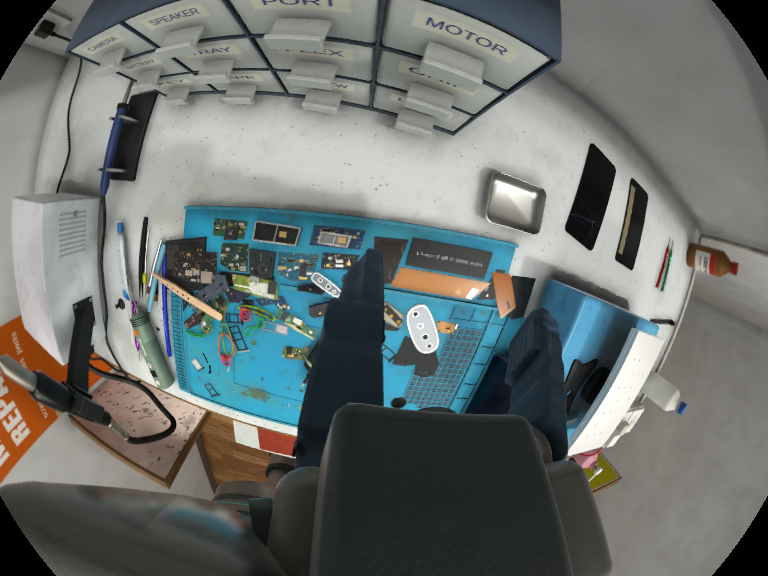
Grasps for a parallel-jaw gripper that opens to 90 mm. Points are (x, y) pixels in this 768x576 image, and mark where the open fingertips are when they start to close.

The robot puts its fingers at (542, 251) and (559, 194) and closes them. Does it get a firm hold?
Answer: No

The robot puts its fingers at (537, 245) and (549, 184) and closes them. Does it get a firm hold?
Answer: No

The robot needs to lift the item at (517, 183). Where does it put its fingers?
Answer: [[507, 237], [518, 172]]

